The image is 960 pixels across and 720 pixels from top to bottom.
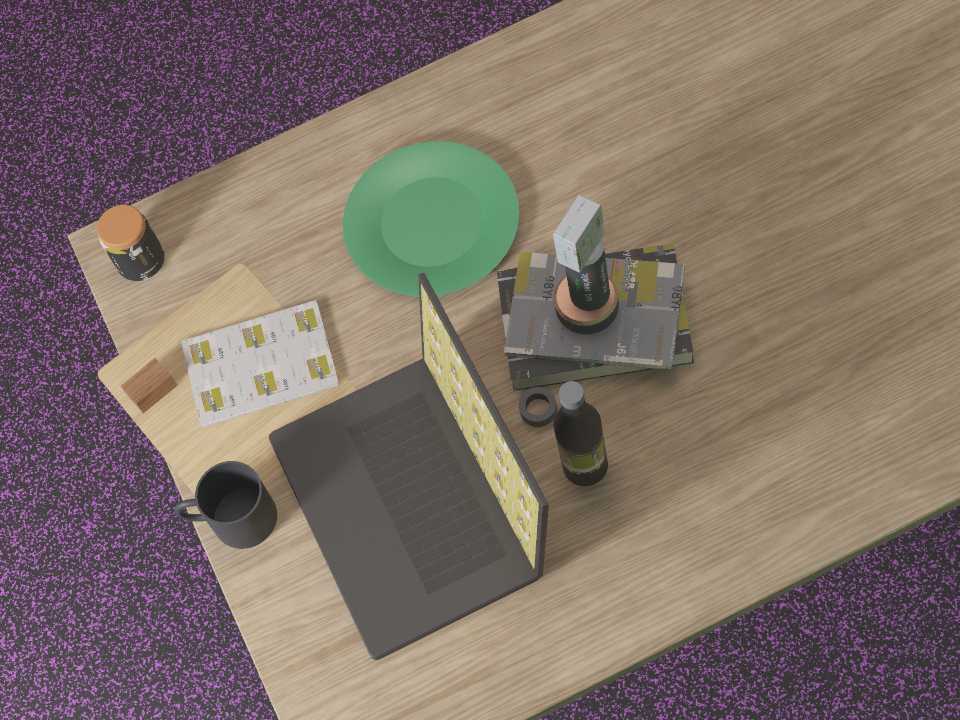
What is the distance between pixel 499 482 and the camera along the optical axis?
239.9 cm

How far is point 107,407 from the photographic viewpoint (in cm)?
362.8

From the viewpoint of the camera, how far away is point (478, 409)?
7.699 ft

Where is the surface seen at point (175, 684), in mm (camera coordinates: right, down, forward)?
(-544, 579, 3370)

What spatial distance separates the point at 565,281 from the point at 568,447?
0.262 meters

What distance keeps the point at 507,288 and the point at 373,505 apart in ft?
1.148

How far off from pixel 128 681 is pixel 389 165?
120.2 cm

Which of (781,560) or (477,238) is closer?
(781,560)

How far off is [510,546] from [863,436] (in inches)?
18.90

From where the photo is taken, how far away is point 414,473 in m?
2.493

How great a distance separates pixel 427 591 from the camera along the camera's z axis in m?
2.419

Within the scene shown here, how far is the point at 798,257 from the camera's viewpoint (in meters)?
2.574

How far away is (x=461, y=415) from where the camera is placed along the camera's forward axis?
2463mm

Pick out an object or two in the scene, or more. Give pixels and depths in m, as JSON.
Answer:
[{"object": "bottle", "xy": [579, 437], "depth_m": 2.335}, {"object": "book", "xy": [259, 363], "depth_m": 2.595}]

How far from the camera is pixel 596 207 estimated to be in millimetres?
2312

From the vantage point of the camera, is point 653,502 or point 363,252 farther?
point 363,252

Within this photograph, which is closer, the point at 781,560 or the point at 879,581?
the point at 781,560

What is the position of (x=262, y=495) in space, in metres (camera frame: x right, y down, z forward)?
(-0.280, 0.174, 2.426)
